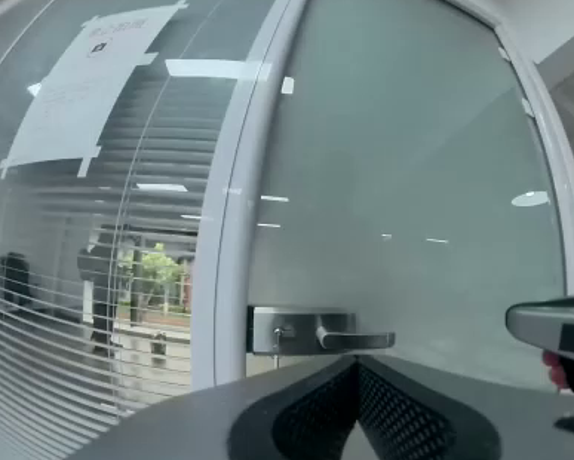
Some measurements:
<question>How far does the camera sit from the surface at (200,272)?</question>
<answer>Roughly 11.5 inches.</answer>
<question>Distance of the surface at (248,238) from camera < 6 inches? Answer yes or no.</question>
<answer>no</answer>
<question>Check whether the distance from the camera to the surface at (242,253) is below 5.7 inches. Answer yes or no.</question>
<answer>no</answer>
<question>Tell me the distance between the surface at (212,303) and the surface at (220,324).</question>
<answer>I get 1.1 inches.</answer>
